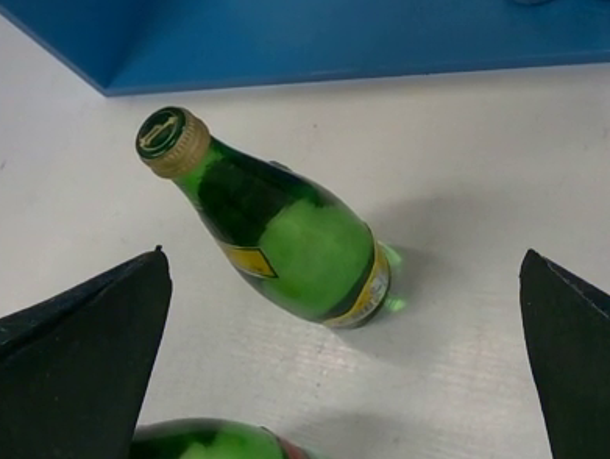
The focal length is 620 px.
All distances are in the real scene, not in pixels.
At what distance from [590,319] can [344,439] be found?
0.28 m

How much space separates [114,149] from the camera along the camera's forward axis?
0.57 m

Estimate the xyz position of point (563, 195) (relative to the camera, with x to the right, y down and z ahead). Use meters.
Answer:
(0.151, -0.019, 0.346)

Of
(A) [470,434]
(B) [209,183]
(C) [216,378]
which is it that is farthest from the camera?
(C) [216,378]

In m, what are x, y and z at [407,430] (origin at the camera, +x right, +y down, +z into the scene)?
(0.057, 0.110, 0.339)

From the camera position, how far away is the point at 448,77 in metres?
0.42

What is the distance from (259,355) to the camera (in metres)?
0.41

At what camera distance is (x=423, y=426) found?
33.5 centimetres

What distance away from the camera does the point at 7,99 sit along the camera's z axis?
0.71 meters

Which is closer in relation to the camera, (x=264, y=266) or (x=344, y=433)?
(x=264, y=266)

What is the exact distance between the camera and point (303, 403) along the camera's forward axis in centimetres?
37.6

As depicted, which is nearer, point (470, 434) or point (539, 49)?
point (470, 434)

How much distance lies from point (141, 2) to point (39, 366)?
0.60 meters

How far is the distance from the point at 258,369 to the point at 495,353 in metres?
0.15

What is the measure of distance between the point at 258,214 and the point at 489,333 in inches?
5.87

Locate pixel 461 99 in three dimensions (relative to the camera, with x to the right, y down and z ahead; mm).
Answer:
(107, -89, 409)

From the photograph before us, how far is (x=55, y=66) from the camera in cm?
68.6

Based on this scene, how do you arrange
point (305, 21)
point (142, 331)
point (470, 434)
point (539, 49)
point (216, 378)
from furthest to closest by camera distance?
point (305, 21) > point (216, 378) > point (539, 49) > point (470, 434) > point (142, 331)

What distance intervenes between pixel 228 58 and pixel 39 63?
0.950ft

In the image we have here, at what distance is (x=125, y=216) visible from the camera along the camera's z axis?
1.726 feet

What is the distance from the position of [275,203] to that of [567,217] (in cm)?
17.2

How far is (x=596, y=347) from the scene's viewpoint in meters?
0.10
